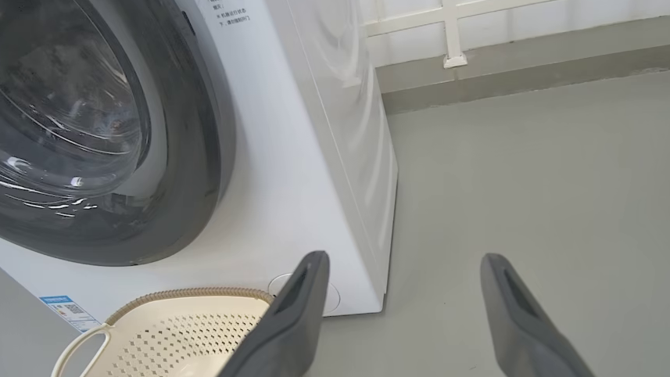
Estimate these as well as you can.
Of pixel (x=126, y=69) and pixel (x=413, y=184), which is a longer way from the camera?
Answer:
Pixel (x=413, y=184)
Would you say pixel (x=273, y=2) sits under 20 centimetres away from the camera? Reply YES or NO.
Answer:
NO
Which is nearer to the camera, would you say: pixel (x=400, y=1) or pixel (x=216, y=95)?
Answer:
Pixel (x=216, y=95)
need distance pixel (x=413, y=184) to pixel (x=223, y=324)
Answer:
46.0 centimetres
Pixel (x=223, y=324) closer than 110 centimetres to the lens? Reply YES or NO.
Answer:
YES
